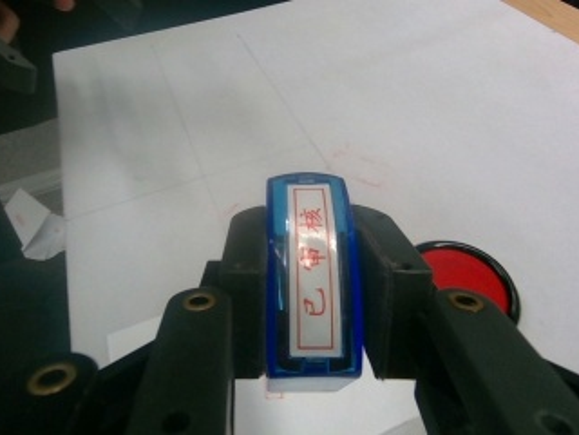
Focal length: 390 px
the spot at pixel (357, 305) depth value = 8.2 centimetres.
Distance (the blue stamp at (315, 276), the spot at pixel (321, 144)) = 25.2 centimetres.
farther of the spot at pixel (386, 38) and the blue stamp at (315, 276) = The spot at pixel (386, 38).
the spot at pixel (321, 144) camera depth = 32.2 centimetres.
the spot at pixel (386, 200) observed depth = 28.4 centimetres.
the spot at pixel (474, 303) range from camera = 7.3 centimetres.
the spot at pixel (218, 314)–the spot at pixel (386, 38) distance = 42.0 centimetres.
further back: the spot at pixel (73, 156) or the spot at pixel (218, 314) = The spot at pixel (73, 156).
